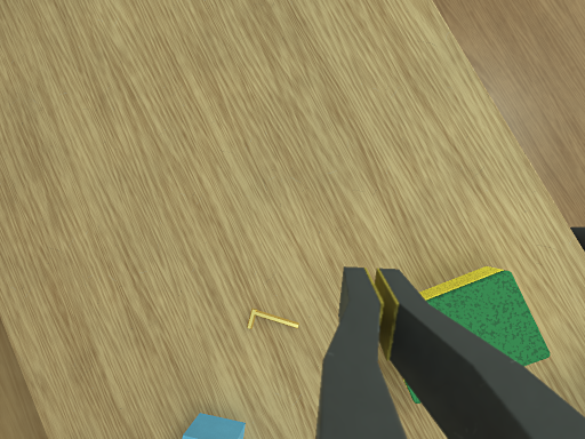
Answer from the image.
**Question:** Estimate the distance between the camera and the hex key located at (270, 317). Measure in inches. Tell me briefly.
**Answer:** Roughly 11.6 in.

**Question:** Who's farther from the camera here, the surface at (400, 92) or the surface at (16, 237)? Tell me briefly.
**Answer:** The surface at (16, 237).

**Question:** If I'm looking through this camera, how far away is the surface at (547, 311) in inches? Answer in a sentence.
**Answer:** It's about 10.6 in away.

